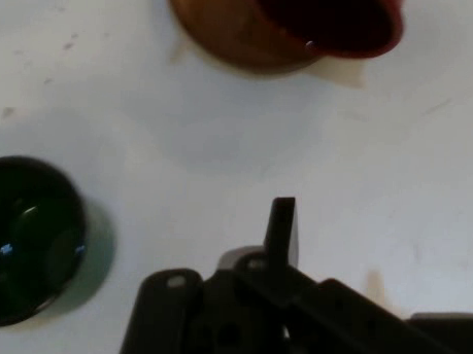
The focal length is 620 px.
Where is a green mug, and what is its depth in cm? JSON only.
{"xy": [29, 236], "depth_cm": 41.1}
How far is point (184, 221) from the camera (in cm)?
41.8
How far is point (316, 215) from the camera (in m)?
0.419
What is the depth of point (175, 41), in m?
0.459
